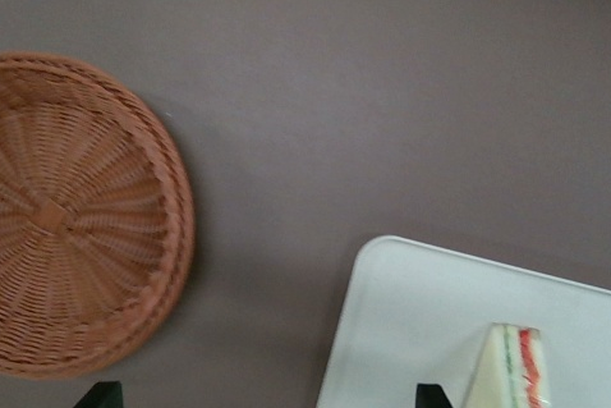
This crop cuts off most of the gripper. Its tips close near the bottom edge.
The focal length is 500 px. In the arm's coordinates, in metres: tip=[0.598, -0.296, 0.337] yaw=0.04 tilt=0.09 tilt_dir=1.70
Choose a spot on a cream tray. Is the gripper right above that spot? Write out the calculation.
Cream tray: at (409, 326)
Going straight down, the gripper lands at: (299, 258)
Error right in the image ≈ 0.111 m
Error up in the image ≈ -0.072 m
Image right, in the arm's axes = (cos(yaw), sin(yaw)) = (cos(0.04), sin(0.04)) = (0.999, 0.040)
Image up, in the arm's axes = (-sin(yaw), cos(yaw)) = (-0.040, 0.999)
Move = error right * image right + error up * image up = 0.111 * (0.999, 0.040) + (-0.072) * (-0.040, 0.999) = (0.114, -0.067) m
Target = tip + move = (0.598, -0.296) + (0.114, -0.067) = (0.712, -0.363) m
Length of the move = sqrt(0.114^2 + (-0.067)^2) = 0.132 m
Lined up (within 0.02 m)? 0.132 >= 0.02, so no
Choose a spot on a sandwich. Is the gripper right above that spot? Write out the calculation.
Sandwich: at (518, 397)
Going straight down, the gripper lands at: (299, 258)
Error right in the image ≈ 0.200 m
Error up in the image ≈ -0.124 m
Image right, in the arm's axes = (cos(yaw), sin(yaw)) = (cos(0.04), sin(0.04)) = (0.999, 0.040)
Image up, in the arm's axes = (-sin(yaw), cos(yaw)) = (-0.040, 0.999)
Move = error right * image right + error up * image up = 0.200 * (0.999, 0.040) + (-0.124) * (-0.040, 0.999) = (0.205, -0.116) m
Target = tip + move = (0.598, -0.296) + (0.205, -0.116) = (0.803, -0.412) m
Length of the move = sqrt(0.205^2 + (-0.116)^2) = 0.236 m
Lined up (within 0.02 m)? 0.236 >= 0.02, so no
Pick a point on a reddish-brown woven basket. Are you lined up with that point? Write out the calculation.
Reddish-brown woven basket: at (40, 211)
Going straight down, the gripper lands at: (299, 258)
Error right in the image ≈ -0.250 m
Error up in the image ≈ 0.050 m
Image right, in the arm's axes = (cos(yaw), sin(yaw)) = (cos(0.04), sin(0.04)) = (0.999, 0.040)
Image up, in the arm's axes = (-sin(yaw), cos(yaw)) = (-0.040, 0.999)
Move = error right * image right + error up * image up = -0.250 * (0.999, 0.040) + 0.050 * (-0.040, 0.999) = (-0.252, 0.040) m
Target = tip + move = (0.598, -0.296) + (-0.252, 0.040) = (0.346, -0.256) m
Length of the move = sqrt((-0.252)^2 + 0.040^2) = 0.255 m
Lined up (within 0.02 m)? 0.255 >= 0.02, so no
